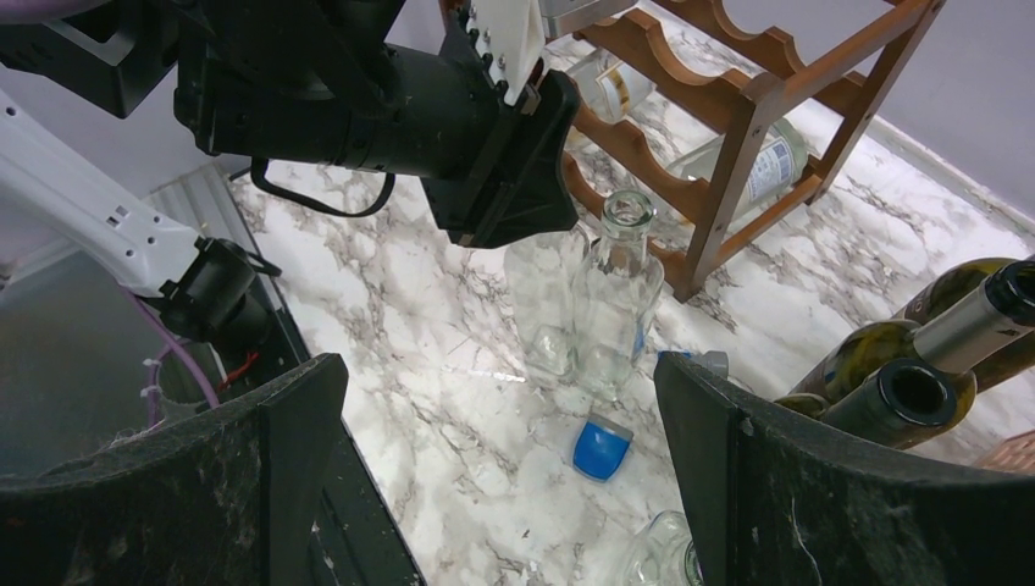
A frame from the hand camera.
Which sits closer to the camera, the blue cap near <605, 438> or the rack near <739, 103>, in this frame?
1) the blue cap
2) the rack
2
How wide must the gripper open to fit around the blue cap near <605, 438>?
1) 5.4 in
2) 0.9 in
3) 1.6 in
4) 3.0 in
3
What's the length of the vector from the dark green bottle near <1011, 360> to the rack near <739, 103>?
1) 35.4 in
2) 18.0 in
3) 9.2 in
3
